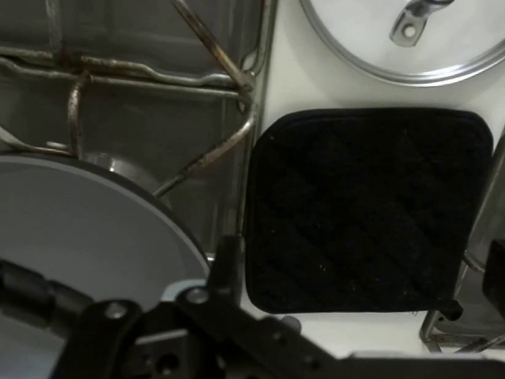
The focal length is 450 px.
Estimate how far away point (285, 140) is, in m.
0.29
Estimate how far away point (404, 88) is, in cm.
29.6
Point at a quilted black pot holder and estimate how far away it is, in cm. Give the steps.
Location: (368, 200)
Edges: (246, 210), (476, 210)
Size in the image = 476 − 246 = 230 px
Actual size ≈ 16.9 cm
Distance from the camera = focal length × actual size ÷ size in the image = 450 × 16.9 ÷ 230 = 33.1 cm
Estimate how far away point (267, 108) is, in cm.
29.5
